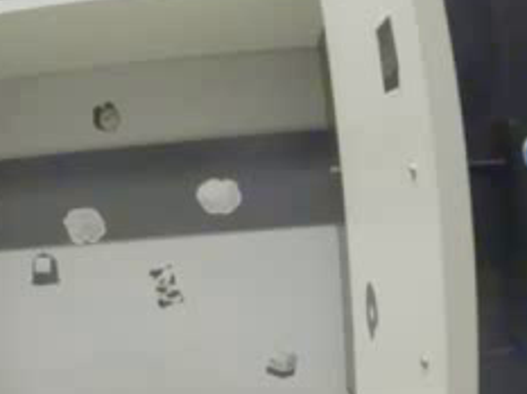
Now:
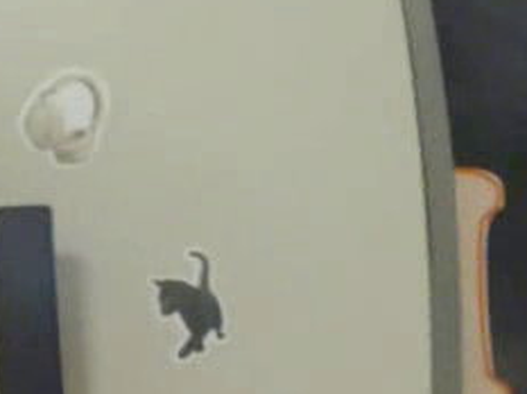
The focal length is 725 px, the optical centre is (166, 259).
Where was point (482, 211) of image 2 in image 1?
hidden
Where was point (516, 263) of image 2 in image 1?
hidden
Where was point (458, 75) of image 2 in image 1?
hidden
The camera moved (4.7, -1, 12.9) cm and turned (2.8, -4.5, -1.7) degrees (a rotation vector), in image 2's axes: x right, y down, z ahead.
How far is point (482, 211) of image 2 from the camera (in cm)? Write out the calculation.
Same point in image 1: hidden, so can't triangulate
Depth by eye ≈ 73.1 cm
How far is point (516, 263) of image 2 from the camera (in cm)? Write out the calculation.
Same point in image 1: hidden, so can't triangulate
Depth by eye ≈ 73.0 cm
